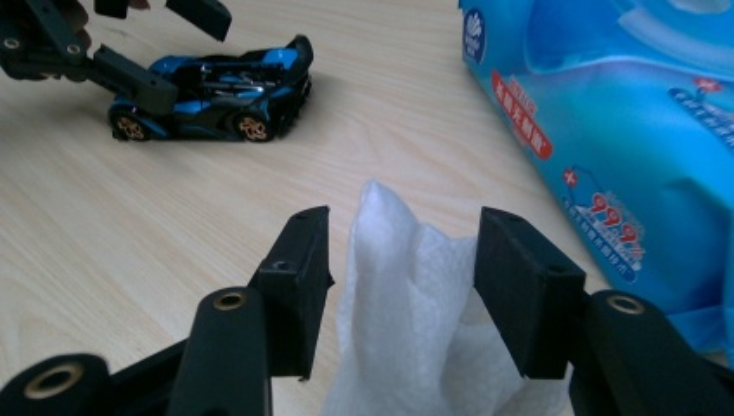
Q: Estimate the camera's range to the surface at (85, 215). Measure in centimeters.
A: 21.3 centimeters
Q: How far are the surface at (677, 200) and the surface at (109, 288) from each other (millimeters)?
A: 225 millimeters
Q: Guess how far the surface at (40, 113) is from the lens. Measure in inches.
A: 11.7 inches
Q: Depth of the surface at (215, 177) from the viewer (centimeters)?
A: 21.7 centimeters
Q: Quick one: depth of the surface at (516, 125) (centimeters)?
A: 17.9 centimeters
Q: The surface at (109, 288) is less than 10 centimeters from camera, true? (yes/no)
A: No
